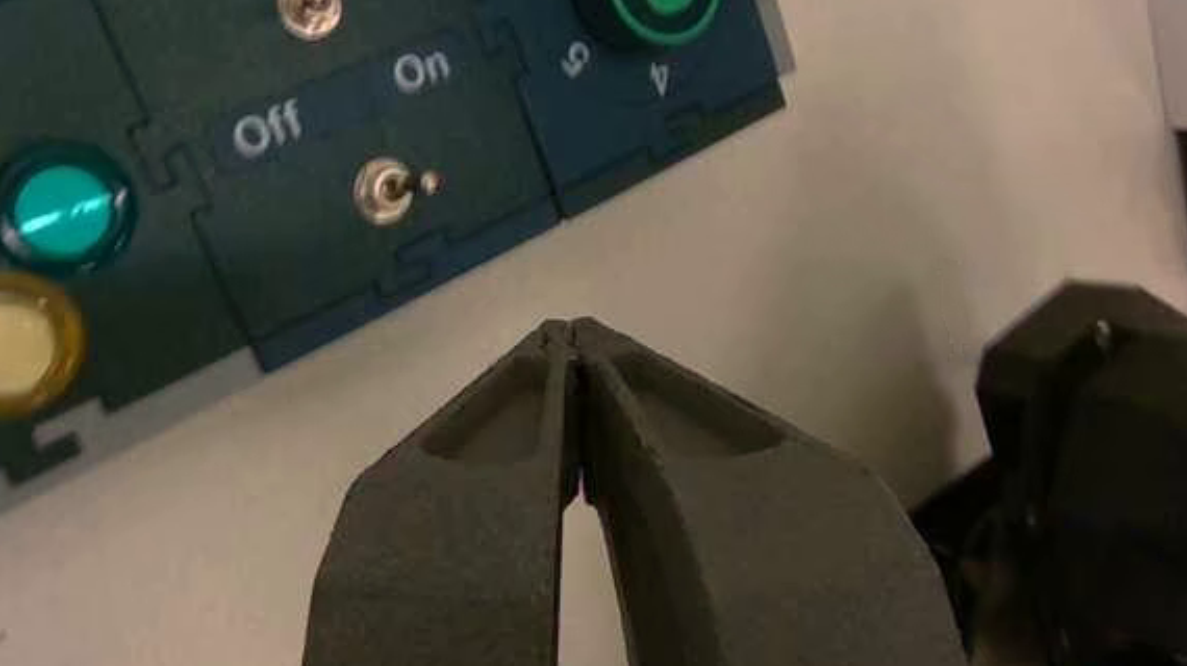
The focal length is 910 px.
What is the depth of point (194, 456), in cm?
30.9
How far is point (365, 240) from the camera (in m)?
0.247
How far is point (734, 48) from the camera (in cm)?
30.5
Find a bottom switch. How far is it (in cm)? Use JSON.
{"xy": [384, 190], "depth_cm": 24.8}
